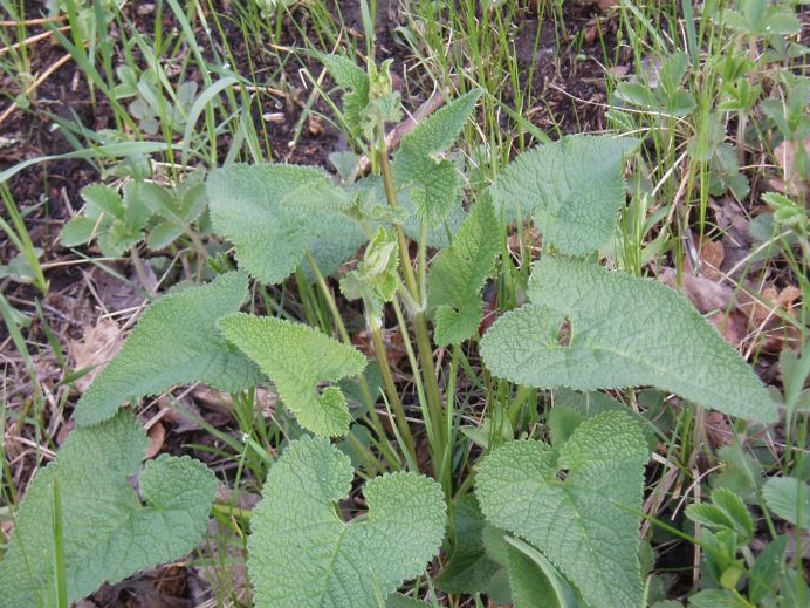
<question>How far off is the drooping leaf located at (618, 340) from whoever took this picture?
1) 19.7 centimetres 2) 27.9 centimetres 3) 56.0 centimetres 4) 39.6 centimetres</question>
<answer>3)</answer>
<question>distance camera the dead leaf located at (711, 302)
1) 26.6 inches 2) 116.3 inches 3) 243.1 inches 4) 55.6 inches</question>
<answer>1)</answer>
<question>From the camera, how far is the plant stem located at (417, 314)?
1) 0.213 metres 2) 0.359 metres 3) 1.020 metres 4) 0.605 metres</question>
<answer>4)</answer>
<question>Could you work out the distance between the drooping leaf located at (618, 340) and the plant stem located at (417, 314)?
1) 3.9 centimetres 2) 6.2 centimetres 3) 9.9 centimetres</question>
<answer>3)</answer>
